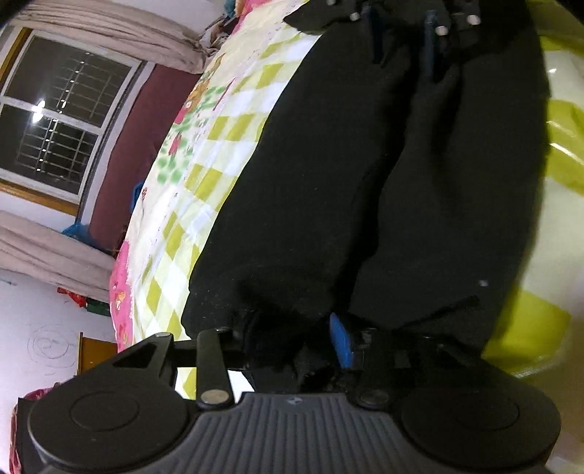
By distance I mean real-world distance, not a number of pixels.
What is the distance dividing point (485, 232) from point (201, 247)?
309 mm

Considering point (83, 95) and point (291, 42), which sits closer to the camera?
point (291, 42)

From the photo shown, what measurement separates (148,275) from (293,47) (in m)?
0.49

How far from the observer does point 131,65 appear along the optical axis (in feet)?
5.16

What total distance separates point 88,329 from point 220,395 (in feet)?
8.22

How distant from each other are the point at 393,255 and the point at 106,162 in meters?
2.36

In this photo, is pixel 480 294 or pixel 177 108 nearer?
pixel 480 294

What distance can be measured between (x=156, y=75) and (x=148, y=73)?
11.4 cm

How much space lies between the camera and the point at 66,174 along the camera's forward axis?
1.76 m

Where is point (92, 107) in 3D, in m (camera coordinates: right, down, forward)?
(-1.730, -1.240, 1.624)

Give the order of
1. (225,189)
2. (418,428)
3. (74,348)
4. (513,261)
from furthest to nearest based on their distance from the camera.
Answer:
(74,348) > (225,189) > (513,261) > (418,428)

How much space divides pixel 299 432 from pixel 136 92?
2.37 metres

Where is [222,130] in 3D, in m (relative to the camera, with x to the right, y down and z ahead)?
(-0.130, -0.219, 0.452)

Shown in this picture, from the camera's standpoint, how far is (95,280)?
185.6cm

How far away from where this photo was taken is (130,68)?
162.6 centimetres

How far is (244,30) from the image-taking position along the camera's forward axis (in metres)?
0.69

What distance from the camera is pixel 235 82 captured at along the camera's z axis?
1.658 feet

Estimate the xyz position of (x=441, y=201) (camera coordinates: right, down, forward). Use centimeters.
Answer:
(7.0, -2.3, 11.4)

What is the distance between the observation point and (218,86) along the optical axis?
614 millimetres

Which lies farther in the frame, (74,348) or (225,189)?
(74,348)

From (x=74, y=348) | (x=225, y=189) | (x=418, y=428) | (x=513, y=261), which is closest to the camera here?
(x=418, y=428)

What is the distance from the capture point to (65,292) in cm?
183.5

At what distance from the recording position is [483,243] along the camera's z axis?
0.10 m
